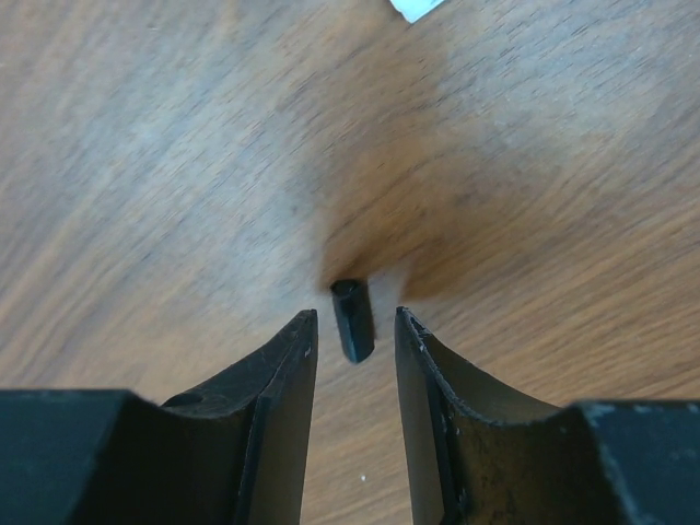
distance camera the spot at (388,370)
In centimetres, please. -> 17.7 centimetres.
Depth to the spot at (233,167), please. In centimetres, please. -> 13.8 centimetres.
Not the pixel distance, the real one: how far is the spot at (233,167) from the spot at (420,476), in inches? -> 4.1 inches.
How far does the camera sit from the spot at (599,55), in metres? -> 0.114 metres.
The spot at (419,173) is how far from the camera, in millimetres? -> 134 millimetres.
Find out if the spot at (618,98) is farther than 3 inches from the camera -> Yes.
